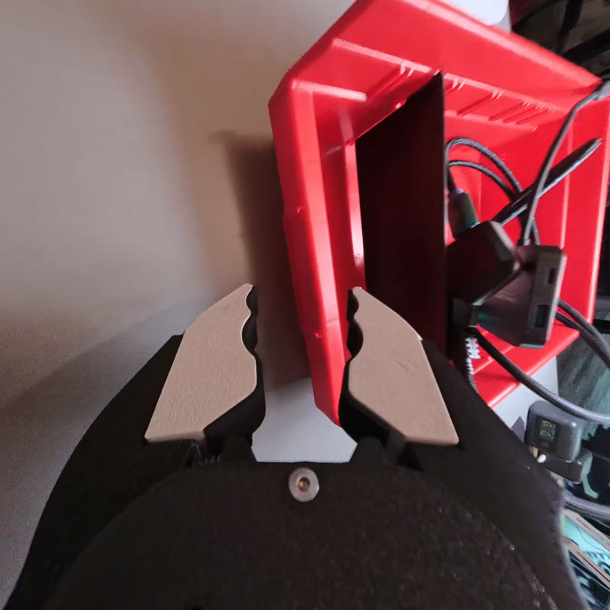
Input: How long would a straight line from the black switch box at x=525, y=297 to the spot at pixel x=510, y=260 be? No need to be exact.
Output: 1 inch
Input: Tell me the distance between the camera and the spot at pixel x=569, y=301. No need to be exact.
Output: 11 inches
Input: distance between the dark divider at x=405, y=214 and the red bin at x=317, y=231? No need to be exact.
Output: 3 inches
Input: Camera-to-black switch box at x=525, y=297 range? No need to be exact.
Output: 6 inches
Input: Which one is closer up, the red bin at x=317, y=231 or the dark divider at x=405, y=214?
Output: the red bin
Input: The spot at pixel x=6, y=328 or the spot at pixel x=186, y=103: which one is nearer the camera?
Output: the spot at pixel x=6, y=328
